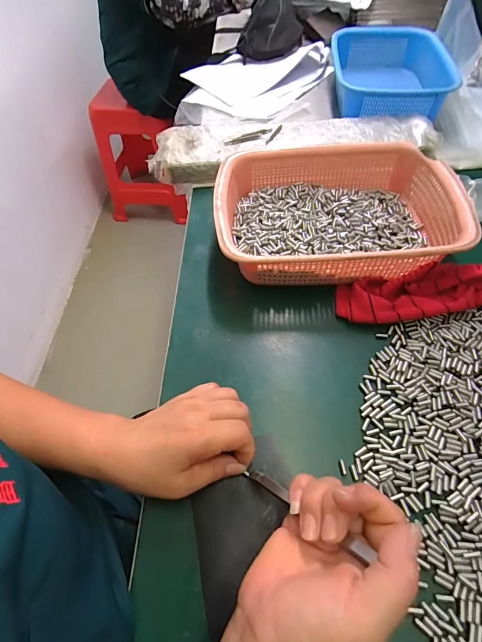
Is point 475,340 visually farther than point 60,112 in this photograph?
No

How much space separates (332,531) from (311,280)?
0.27 meters

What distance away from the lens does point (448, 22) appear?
2.176ft

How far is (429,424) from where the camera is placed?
0.34m

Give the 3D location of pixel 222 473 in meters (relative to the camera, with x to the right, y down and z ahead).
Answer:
(-0.017, 0.135, 0.307)

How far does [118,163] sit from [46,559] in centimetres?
183.2

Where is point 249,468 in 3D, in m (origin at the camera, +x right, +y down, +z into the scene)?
(0.008, 0.136, 0.320)

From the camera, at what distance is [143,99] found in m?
1.19

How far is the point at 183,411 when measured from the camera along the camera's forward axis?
0.30 metres

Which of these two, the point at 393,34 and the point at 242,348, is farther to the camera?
the point at 393,34

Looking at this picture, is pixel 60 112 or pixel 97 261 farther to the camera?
pixel 97 261

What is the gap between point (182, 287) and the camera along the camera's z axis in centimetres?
44.8

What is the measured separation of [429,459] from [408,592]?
6.38 inches

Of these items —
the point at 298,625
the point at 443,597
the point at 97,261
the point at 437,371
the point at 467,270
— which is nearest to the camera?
the point at 298,625

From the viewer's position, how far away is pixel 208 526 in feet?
0.98

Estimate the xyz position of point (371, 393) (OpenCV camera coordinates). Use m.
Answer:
(0.134, 0.075, 0.356)

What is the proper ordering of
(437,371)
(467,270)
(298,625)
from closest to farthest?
(298,625)
(437,371)
(467,270)

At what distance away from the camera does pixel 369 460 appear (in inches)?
12.54

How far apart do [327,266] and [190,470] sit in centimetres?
25.8

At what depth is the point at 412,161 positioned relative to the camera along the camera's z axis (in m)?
0.48

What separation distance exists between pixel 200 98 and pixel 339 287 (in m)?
0.61

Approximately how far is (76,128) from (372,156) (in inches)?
49.18

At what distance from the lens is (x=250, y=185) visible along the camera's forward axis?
51.5cm
